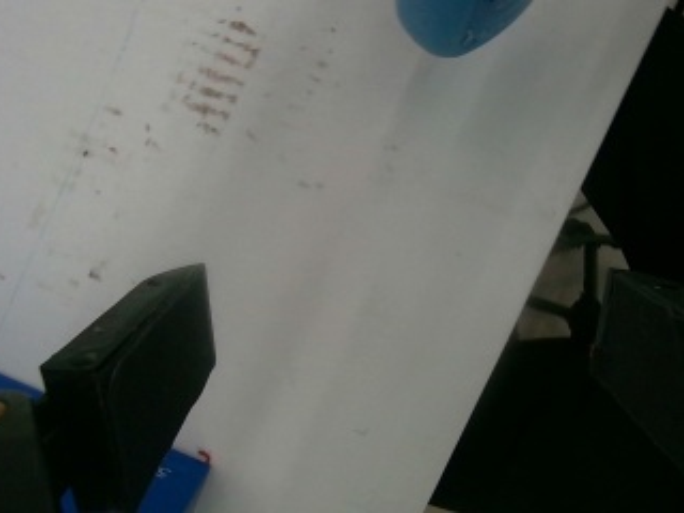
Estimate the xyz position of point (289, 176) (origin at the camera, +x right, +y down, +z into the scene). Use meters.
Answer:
(-0.033, -0.051, 0.296)

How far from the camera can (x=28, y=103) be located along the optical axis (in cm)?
29.2

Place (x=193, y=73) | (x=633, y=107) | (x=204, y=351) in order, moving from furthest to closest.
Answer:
(x=633, y=107), (x=193, y=73), (x=204, y=351)

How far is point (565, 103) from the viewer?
297 millimetres

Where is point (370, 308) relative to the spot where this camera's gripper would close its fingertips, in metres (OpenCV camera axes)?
(0.006, 0.026, 0.187)

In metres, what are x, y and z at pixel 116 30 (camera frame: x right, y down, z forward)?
(-0.140, -0.140, 0.290)

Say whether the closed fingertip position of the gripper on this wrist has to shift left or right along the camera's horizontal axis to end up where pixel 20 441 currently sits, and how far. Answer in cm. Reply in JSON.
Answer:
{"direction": "left", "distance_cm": 5.2}

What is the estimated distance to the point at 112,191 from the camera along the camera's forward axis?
0.295 metres

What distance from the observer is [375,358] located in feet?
0.990

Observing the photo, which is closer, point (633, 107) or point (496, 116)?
point (496, 116)

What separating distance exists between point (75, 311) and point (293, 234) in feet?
0.481

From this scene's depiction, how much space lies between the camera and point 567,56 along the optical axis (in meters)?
0.296

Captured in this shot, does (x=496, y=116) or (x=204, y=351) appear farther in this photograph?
(x=496, y=116)

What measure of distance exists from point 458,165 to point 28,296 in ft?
0.937

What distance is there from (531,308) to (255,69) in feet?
2.527

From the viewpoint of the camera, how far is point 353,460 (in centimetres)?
30.5

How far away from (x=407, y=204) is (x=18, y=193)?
24.5cm

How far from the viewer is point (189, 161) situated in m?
0.294

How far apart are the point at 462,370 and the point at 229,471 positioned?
16.6 cm

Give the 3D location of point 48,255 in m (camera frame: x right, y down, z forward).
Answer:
(-0.185, -0.001, 0.296)

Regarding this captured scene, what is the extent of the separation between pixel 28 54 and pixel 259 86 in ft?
0.470

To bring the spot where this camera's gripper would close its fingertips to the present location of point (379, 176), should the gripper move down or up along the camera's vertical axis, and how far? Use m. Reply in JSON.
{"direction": "up", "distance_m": 0.059}

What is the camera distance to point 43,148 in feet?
0.962

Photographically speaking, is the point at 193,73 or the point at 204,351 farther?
the point at 193,73

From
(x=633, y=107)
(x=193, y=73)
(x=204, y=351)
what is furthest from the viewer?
(x=633, y=107)

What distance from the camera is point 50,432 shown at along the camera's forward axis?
6.3cm

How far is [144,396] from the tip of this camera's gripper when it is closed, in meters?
0.061
